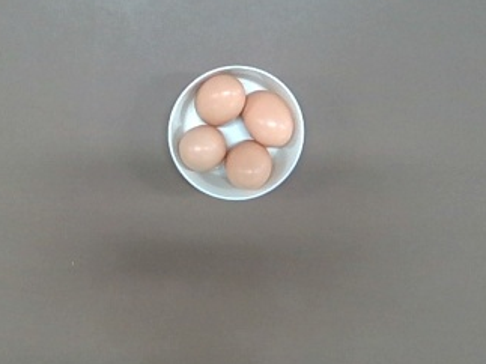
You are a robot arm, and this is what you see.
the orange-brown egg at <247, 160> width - 0.040m.
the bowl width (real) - 0.123m.
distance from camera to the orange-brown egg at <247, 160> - 0.521m.
